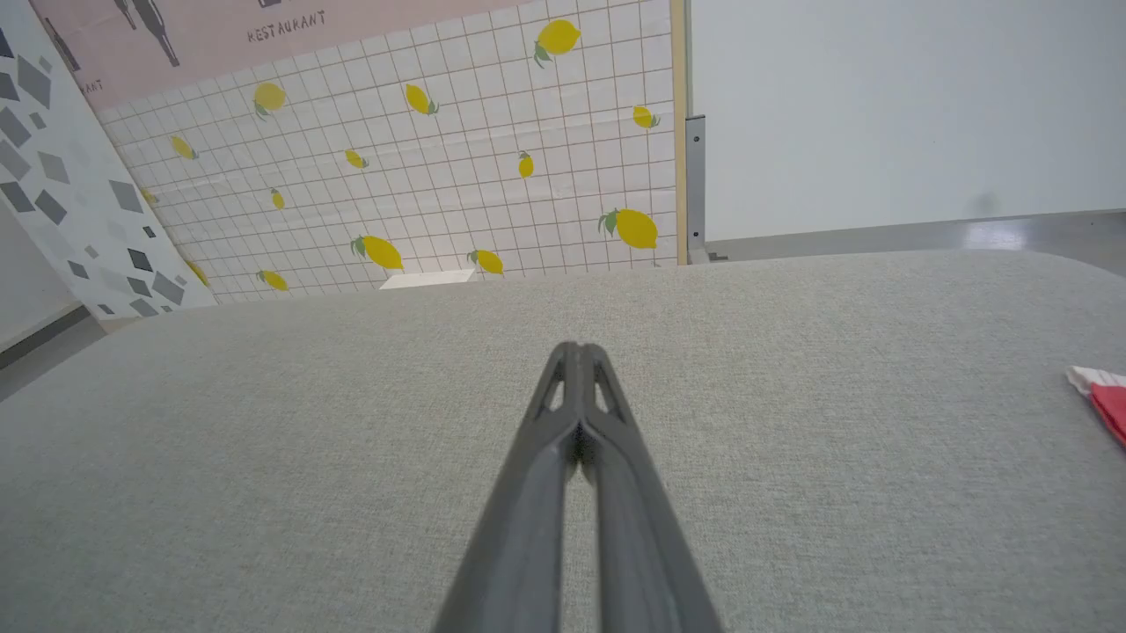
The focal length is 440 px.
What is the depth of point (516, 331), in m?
0.339
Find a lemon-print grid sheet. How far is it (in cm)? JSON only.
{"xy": [381, 155], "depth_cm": 89.0}
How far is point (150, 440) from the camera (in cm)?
29.6
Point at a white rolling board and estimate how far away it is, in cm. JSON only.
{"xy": [924, 111], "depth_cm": 85.3}
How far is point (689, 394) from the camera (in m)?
0.253
